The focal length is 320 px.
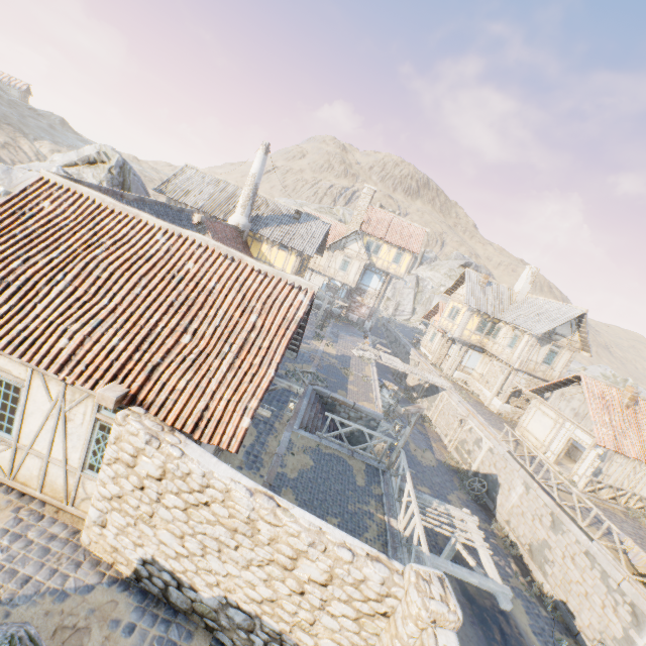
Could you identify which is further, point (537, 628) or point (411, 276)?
point (411, 276)

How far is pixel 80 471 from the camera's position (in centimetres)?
655

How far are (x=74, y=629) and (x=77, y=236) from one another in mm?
7640

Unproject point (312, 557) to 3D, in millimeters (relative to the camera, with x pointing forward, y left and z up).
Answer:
(5055, 166, -3673)

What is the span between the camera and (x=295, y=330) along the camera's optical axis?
7582 millimetres

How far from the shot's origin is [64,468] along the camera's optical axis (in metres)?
6.59

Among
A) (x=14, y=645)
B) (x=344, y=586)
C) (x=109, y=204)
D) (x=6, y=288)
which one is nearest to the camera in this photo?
(x=14, y=645)

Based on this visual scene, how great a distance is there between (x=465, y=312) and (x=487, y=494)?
1498 cm

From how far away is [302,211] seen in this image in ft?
90.8

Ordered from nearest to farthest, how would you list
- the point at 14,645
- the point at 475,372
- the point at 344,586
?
the point at 14,645
the point at 344,586
the point at 475,372

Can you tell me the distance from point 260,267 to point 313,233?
19.2 m

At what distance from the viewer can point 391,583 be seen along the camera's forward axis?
4.74 m

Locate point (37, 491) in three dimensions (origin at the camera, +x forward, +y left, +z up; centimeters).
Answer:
(676, 597, -352)

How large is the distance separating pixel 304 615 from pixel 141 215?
30.3 ft

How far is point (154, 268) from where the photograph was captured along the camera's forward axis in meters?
7.71

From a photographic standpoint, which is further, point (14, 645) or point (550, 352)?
point (550, 352)

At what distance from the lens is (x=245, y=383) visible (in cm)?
671

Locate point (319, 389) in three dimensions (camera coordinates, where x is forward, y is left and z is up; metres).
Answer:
(17.34, 0.19, -3.55)

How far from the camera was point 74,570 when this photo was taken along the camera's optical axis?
591 cm

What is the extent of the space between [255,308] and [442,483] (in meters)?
17.9

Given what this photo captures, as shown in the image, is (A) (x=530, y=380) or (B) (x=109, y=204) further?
(A) (x=530, y=380)

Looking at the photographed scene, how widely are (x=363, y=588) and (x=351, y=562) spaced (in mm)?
421

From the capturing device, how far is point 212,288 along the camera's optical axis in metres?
7.70
